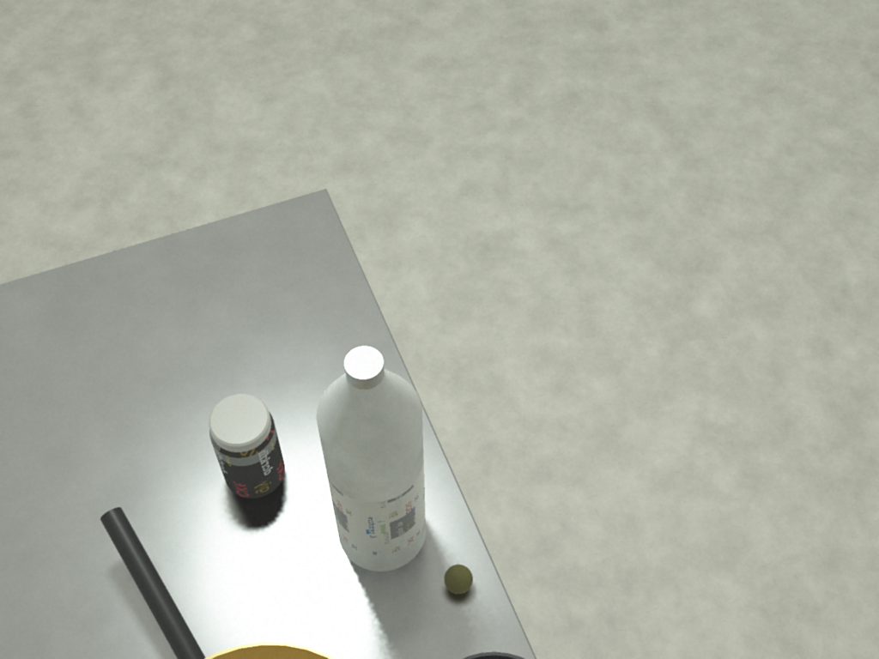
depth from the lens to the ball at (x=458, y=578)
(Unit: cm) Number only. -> 106.9
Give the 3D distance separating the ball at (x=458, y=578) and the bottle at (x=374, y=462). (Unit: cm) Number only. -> 21.5
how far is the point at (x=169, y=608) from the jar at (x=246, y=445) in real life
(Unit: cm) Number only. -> 16.2
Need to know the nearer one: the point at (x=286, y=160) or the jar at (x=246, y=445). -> jar at (x=246, y=445)
